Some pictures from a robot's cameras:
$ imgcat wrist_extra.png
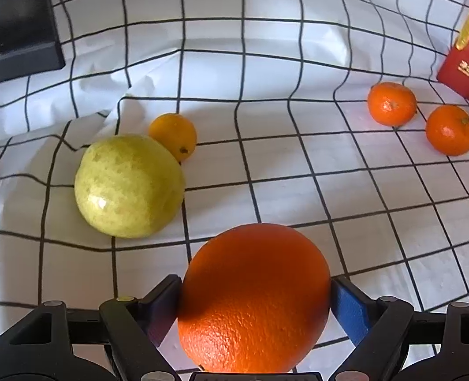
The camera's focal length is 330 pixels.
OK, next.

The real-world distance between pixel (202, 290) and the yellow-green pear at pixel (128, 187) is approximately 7.3 cm.
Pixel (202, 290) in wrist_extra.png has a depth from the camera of 11.8 cm.
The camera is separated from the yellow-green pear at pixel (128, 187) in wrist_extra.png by 16.3 cm.
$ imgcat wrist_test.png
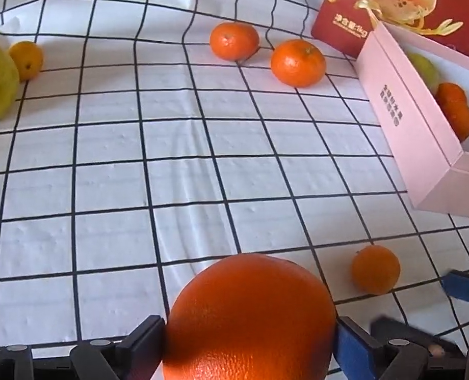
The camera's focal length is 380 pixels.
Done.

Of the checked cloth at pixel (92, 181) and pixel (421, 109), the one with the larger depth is pixel (421, 109).
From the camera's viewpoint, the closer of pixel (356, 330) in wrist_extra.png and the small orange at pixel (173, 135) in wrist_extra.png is pixel (356, 330) in wrist_extra.png.
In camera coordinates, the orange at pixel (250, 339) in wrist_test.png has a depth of 10.9 cm.
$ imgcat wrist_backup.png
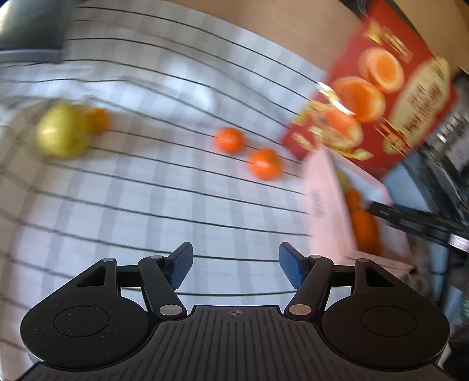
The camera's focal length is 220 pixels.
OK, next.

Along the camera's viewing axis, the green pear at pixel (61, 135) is 16.2 cm out.
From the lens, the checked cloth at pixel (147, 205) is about 21.6 cm away.
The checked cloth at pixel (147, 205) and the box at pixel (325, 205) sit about 22.6 cm from each other.
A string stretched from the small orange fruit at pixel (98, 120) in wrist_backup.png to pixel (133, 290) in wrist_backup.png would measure 20.2 cm.
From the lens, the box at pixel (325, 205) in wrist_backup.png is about 28.3 cm away.
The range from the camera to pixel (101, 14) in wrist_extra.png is 22.1 cm.
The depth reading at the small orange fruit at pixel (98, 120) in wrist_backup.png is 22.2 cm.
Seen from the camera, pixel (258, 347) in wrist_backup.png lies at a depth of 4.6 cm.
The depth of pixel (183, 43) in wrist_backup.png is 28.9 cm.
